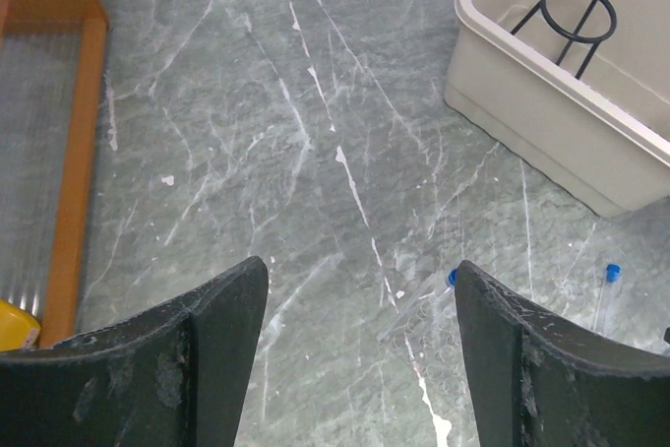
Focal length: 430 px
Question: Pulling the beige bin @ <635, 132> to centre it in the picture: is the leading edge its right or left side?
Answer: left

Question: In a horizontally flipped print of this photo, which half, left or right, should you tell a friend to check for the blue cap @ <612, 273>?
Answer: left

